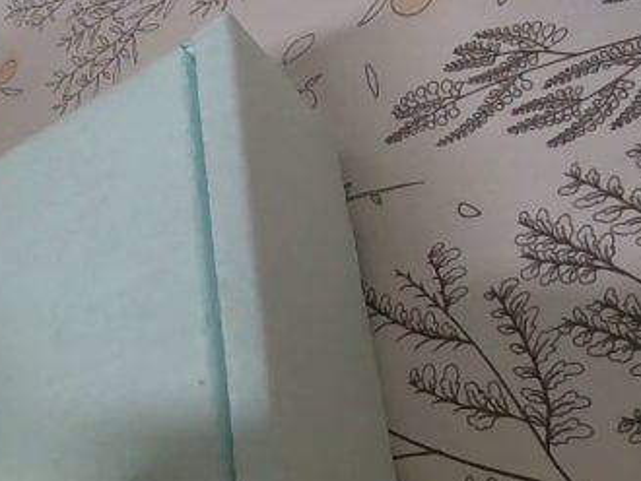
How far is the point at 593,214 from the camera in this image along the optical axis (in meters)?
0.120

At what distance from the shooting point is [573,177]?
124 mm

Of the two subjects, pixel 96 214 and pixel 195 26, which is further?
pixel 195 26

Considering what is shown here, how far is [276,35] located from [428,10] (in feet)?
0.116

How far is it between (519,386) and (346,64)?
7.3 centimetres

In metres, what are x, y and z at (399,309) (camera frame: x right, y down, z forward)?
(0.013, 0.012, 0.130)

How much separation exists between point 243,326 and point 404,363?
0.041m

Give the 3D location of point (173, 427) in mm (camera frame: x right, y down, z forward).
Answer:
(-18, 24, 93)

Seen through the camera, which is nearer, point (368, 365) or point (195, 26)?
point (368, 365)

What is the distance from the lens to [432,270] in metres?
0.129

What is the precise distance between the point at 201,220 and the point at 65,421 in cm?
3.4

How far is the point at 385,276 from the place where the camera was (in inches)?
5.25

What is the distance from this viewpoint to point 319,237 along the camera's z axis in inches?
4.72

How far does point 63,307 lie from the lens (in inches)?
4.31

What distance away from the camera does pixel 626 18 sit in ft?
0.424

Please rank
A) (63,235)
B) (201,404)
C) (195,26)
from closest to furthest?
(201,404)
(63,235)
(195,26)

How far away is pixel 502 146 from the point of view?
0.132m

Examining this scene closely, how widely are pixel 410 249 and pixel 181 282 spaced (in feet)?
0.155

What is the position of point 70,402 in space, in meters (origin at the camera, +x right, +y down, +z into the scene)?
(-0.035, 0.023, 0.103)

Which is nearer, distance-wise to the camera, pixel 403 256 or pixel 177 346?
pixel 177 346

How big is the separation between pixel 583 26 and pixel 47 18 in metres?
0.156

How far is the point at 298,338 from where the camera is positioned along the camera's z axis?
0.101 meters

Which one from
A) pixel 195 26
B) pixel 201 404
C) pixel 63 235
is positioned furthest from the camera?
pixel 195 26
